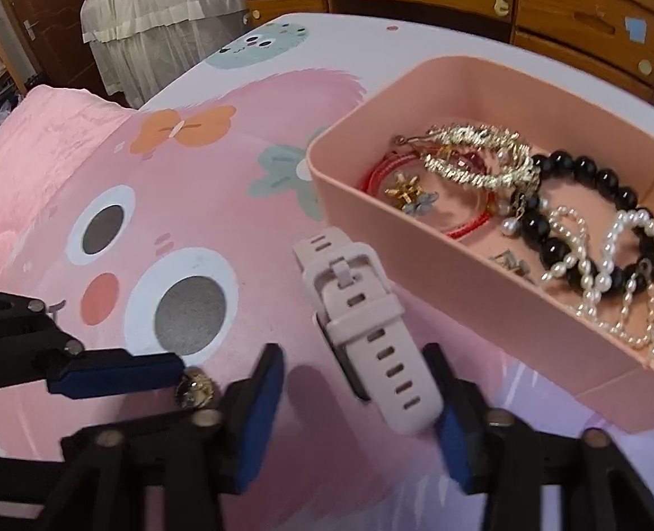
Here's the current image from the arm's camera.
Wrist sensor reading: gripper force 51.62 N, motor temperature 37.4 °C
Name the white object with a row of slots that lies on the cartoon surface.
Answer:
It is a watch with a white strap.
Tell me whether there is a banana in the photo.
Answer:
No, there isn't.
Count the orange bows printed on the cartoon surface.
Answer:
There is one orange bow.
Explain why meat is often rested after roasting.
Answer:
Resting lets the juices settle back through the meat, so less is lost when it is carved.
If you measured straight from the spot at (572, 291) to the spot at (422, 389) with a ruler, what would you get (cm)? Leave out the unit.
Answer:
9.3
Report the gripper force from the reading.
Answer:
51.62 N
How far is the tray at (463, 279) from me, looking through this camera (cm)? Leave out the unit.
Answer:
10.5
